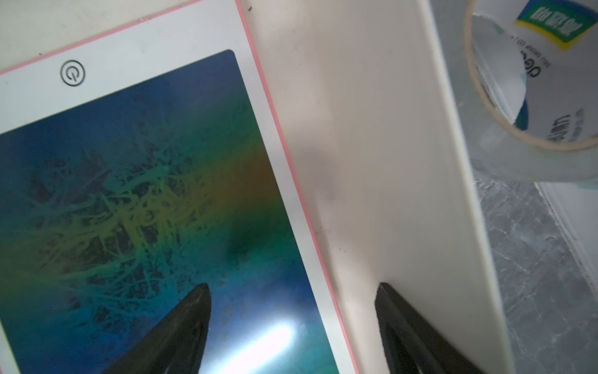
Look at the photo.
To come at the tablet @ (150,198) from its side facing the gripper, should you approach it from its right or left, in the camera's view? right
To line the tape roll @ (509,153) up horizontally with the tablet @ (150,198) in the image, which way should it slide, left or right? left
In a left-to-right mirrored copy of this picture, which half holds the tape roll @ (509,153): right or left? left
